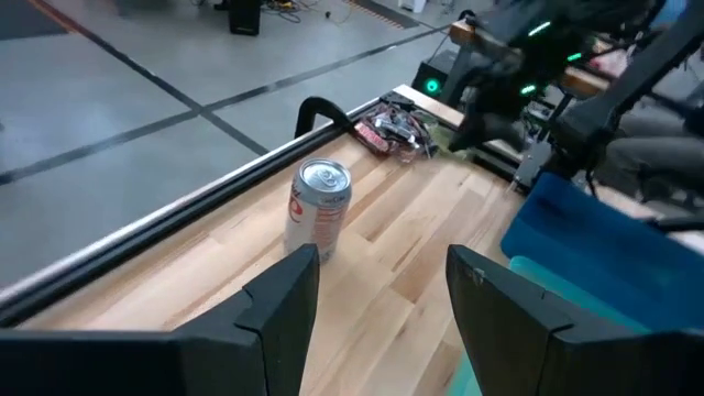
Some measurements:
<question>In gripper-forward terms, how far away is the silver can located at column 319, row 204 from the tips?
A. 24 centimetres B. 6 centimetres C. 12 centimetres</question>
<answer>A.</answer>
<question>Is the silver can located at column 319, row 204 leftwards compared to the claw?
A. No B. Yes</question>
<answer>B.</answer>
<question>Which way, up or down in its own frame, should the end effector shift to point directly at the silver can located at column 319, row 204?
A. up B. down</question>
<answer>B.</answer>
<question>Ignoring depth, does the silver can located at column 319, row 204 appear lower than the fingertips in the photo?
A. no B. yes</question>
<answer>A.</answer>
